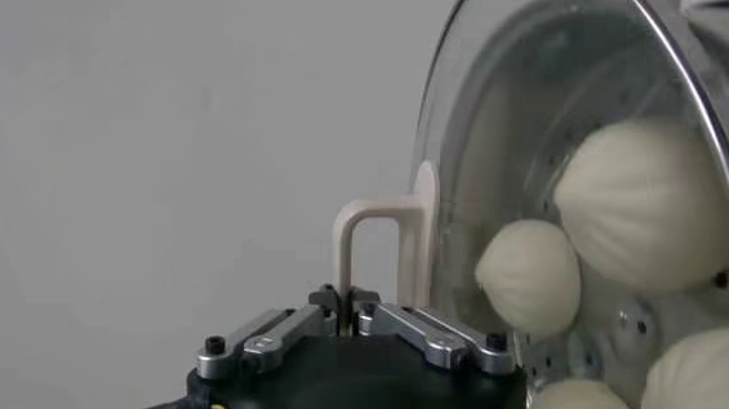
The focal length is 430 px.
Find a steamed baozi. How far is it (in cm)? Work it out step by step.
Location: (527, 267)
Endpoints: (503, 229), (564, 329)
Size in pixels = √((564 - 503)² + (329 - 229)²) = 117 px
Physical size ≈ 7.2 cm
Depth = focal length · physical size / size in pixels = 430 · 7.2 / 117 = 26.5 cm
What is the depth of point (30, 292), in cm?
53.4
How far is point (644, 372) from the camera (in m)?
0.210
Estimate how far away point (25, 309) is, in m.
0.536
